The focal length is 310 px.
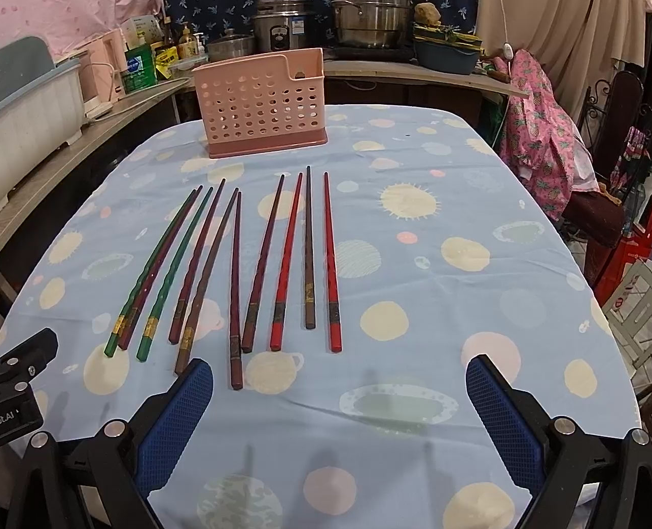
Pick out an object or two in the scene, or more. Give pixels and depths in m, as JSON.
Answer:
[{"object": "rice cooker", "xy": [283, 28], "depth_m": 0.903}]

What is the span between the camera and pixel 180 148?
1.637ft

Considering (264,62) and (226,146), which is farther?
(226,146)

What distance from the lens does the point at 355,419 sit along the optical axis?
0.175m

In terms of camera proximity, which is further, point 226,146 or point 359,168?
point 226,146

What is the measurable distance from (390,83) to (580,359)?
0.939 meters

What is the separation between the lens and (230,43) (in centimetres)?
90.7

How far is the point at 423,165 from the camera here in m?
0.387

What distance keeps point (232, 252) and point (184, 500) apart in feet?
0.698

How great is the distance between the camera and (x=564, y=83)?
0.939 metres

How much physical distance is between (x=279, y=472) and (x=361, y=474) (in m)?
0.048

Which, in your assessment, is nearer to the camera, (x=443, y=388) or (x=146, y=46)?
(x=443, y=388)

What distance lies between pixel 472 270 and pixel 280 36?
111.7 cm

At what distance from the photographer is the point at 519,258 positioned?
10.31 inches

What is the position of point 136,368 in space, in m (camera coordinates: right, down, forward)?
(-0.150, 0.080, 0.205)

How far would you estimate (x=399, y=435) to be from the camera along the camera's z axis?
165 millimetres

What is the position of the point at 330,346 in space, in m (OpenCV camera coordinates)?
(0.003, 0.057, 0.215)

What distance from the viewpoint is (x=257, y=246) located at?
0.293 meters
